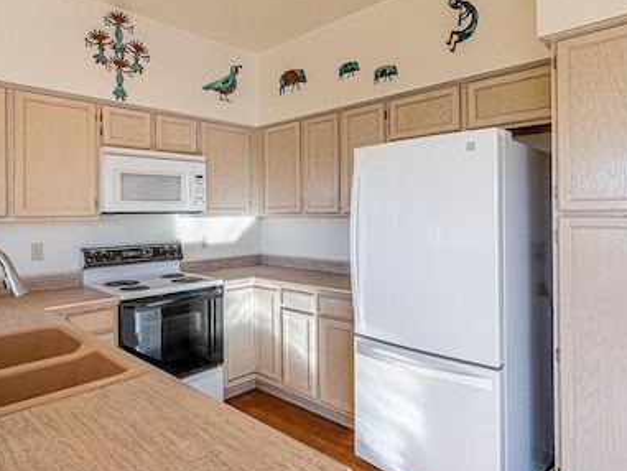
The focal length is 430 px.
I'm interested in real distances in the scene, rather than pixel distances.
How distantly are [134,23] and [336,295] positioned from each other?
2.23 meters

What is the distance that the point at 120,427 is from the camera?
0.93m

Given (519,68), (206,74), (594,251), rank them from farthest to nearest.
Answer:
(206,74), (519,68), (594,251)

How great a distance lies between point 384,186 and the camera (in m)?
2.18

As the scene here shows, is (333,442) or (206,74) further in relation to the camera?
(206,74)

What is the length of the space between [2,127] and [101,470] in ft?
7.11

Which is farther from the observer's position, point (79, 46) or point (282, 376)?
point (282, 376)

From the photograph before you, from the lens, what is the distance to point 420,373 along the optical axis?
6.87ft

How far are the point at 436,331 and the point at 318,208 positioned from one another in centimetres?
136

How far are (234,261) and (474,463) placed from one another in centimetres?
233

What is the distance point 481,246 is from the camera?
1890 mm

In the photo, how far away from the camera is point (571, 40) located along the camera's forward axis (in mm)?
1848

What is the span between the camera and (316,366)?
9.35 feet

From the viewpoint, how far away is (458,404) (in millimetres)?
1993

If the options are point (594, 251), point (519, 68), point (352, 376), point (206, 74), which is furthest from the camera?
point (206, 74)

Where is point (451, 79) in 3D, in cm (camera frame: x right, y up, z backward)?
(77, 88, -246)

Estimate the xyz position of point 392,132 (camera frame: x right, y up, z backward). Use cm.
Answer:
(49, 66, -275)

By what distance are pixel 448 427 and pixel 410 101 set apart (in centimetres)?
179

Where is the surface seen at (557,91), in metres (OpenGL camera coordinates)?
(1.03, 0.62, -1.90)

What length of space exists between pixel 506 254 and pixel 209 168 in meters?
2.16

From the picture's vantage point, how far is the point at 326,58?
309cm

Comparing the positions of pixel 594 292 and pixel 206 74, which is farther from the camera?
pixel 206 74

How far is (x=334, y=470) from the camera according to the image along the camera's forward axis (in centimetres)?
82
